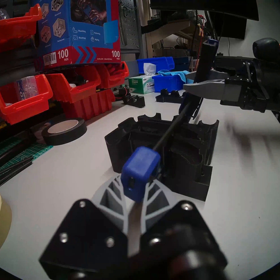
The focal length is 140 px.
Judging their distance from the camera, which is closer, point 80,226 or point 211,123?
point 80,226

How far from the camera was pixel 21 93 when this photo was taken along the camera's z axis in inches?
10.29

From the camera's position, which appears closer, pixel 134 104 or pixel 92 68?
pixel 92 68

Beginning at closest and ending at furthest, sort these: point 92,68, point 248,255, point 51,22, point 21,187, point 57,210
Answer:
1. point 248,255
2. point 57,210
3. point 21,187
4. point 51,22
5. point 92,68

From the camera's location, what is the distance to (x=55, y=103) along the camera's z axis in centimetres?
51.2

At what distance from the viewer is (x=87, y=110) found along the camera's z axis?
408mm

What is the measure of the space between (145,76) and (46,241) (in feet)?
2.330

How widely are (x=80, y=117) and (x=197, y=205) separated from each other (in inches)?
14.90

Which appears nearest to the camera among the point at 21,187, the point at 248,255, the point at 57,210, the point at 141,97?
the point at 248,255

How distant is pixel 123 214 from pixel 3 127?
522 mm

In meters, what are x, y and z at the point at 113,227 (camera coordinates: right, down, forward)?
(-0.012, 0.043, 0.063)

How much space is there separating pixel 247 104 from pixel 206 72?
3.12 inches

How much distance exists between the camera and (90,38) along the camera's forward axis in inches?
10.98

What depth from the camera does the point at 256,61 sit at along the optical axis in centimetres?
17.1

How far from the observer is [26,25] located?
0.193 metres

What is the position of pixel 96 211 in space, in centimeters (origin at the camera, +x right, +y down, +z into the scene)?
(-2.4, 3.9, 7.2)

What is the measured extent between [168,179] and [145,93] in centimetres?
57.3

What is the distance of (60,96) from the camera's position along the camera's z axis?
32.1 centimetres

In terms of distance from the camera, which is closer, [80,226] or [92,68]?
[80,226]

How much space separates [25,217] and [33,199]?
31 millimetres

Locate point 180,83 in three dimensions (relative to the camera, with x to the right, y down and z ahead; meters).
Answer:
(0.188, -0.261, 0.624)

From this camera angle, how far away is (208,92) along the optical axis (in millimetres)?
192

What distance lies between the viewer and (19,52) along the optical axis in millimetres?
300
